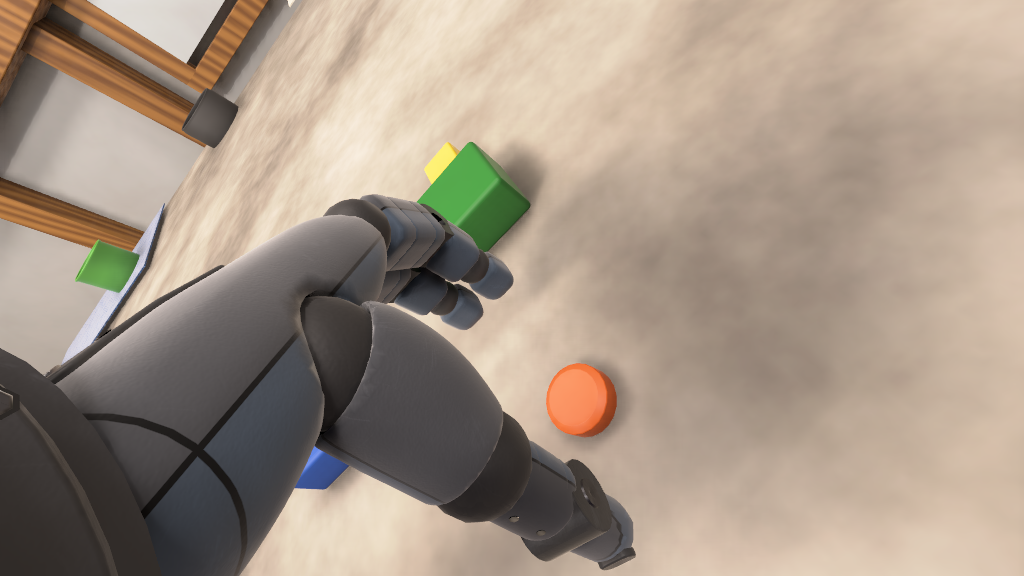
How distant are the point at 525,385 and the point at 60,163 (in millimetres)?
2362

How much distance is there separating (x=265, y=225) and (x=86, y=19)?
5.217 ft

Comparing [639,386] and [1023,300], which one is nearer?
[1023,300]

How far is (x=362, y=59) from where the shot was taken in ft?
1.823

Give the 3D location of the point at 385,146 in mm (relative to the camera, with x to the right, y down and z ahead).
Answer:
(-118, -133, 403)

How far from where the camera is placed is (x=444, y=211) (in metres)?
0.240

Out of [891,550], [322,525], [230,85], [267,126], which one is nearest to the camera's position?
[891,550]

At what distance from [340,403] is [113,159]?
7.731 feet

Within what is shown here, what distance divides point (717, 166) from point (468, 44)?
28.0cm

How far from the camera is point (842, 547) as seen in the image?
4.46 inches

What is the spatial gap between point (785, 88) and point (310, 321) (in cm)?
19.5

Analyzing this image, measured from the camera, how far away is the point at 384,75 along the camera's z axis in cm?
47.9

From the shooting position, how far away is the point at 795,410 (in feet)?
0.428

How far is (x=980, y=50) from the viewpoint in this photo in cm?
13.5

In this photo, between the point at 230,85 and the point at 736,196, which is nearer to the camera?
the point at 736,196

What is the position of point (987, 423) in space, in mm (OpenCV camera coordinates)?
(117, 33, 105)

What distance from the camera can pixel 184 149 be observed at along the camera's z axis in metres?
1.807

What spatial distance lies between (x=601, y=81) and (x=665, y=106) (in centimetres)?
5.2

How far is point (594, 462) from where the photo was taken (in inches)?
6.45

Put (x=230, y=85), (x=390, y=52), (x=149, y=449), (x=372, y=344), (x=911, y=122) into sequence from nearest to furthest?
(x=149, y=449)
(x=372, y=344)
(x=911, y=122)
(x=390, y=52)
(x=230, y=85)

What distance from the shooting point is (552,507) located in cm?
9.3

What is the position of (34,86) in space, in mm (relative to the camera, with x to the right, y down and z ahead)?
(-1681, -709, 1514)

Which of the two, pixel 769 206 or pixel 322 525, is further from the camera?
pixel 322 525
